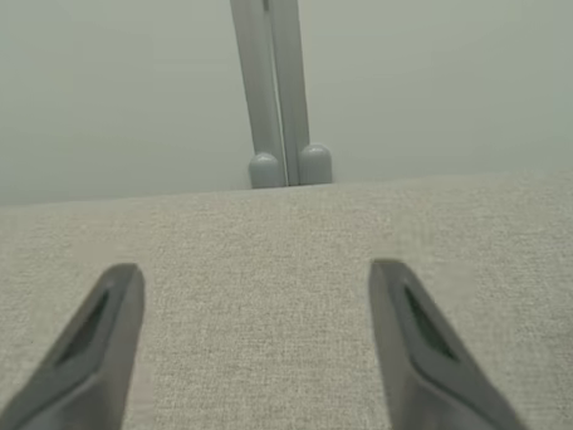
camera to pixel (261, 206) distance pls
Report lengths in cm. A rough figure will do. Approximately 42 centimeters.
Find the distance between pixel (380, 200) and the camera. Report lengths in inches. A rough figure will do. It's about 16 inches away.
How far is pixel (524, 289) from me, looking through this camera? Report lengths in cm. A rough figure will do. Roughly 32 centimeters from the viewpoint.
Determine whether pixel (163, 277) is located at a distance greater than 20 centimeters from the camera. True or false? True
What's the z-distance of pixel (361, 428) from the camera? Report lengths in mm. It's about 250 millimeters away.
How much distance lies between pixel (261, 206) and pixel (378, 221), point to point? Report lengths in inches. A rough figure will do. The distance is about 3 inches.
